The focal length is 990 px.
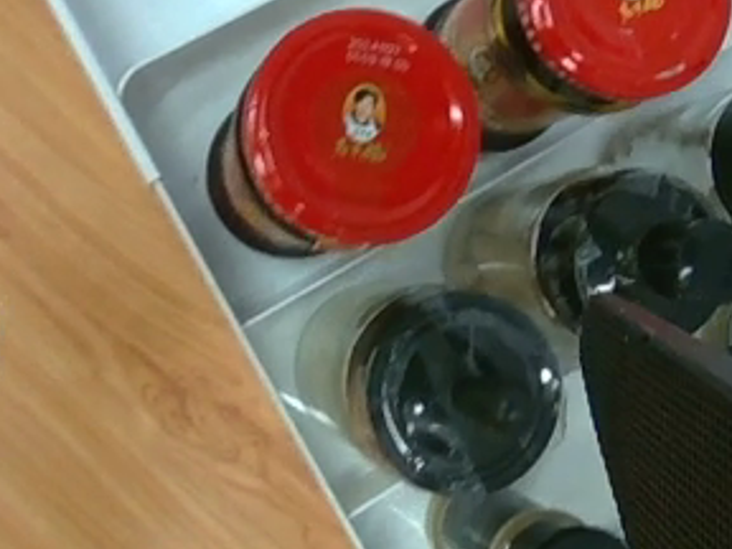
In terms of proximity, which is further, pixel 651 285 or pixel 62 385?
pixel 62 385

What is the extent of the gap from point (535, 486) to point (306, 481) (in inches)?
3.76

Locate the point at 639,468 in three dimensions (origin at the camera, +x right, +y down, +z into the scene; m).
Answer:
(0.035, 0.025, 0.132)

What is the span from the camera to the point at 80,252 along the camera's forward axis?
0.382m

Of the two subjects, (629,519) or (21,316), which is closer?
(629,519)

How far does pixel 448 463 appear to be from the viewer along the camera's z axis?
0.297 metres

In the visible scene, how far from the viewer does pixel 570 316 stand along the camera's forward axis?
32.0 centimetres

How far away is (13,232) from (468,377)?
191mm

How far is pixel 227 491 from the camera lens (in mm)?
395

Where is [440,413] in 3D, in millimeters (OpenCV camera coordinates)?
(21, 40, 295)

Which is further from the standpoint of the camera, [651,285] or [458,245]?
[458,245]

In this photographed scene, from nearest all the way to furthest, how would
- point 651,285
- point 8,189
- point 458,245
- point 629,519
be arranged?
point 629,519 → point 651,285 → point 8,189 → point 458,245

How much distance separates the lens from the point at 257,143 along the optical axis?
262 mm

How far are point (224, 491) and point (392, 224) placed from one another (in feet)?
0.568

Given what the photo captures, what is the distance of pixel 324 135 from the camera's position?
0.264 metres

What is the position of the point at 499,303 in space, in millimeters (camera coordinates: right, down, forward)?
(40, 8, 304)

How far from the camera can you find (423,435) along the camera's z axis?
11.61 inches

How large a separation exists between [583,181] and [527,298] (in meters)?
0.043

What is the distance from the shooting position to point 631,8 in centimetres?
28.5

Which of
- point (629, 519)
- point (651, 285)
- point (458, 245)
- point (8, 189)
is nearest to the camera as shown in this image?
point (629, 519)

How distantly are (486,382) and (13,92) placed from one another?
0.217 metres

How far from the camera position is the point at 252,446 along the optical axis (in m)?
0.398

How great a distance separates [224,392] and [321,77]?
0.171m
